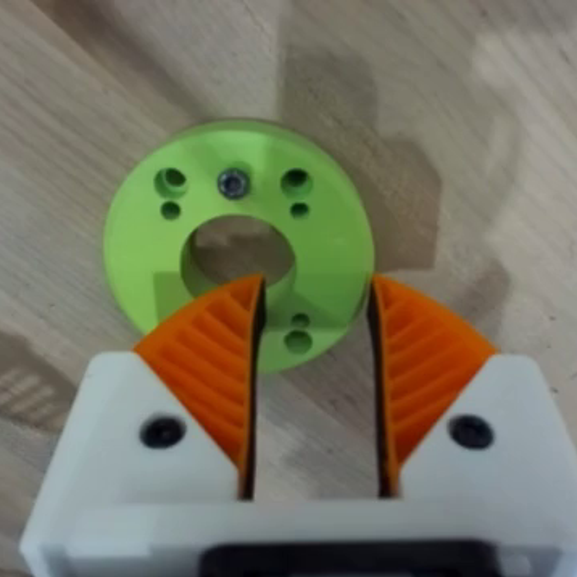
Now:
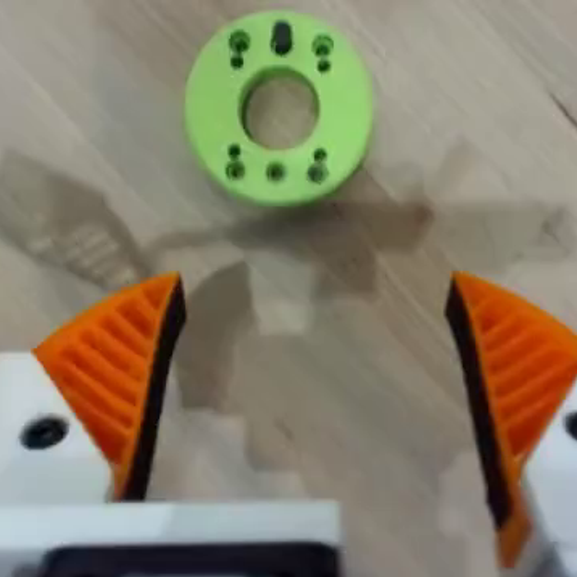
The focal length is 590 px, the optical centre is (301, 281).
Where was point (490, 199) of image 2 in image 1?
[525, 331]
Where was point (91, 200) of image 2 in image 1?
[8, 346]
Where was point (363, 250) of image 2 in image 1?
[359, 389]
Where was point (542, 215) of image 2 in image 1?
out of view
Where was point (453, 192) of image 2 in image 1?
[477, 325]
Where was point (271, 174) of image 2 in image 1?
hidden
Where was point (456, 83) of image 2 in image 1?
[495, 191]
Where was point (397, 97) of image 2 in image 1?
[407, 213]
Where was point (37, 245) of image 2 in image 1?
out of view
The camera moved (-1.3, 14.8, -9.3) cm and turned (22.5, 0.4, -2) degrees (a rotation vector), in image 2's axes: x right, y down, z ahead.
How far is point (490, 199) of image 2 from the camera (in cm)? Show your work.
Match in image 1: (525, 331)
Lens distortion: small
Without the rotation = (525, 331) rotated by (-22.5, -0.4, 2) degrees = (541, 595)
Parallax in y = 595 - 199 = 396 px
Pixels from centre = 595 - 281 = 314 px
Depth = (focal length × move down - pixels from centre × move ahead) / parallax = (590 × 14.8 - 314 × (-9.3)) / 396 = (8732 - (-2920.2)) / 396 = 11652.2 / 396 = 29.4 cm
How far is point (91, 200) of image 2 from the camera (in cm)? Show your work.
Match in image 1: (8, 346)
Lens distortion: small
Without the rotation = (8, 346) rotated by (-22.5, -0.4, 2) degrees = (-43, 593)
Parallax in y = 593 - 200 = 393 px
Pixels from centre = 593 - 281 = 312 px
Depth = (focal length × move down - pixels from centre × move ahead) / parallax = (590 × 14.8 - 312 × (-9.3)) / 393 = (8732 - (-2901.6)) / 393 = 11633.6 / 393 = 29.6 cm
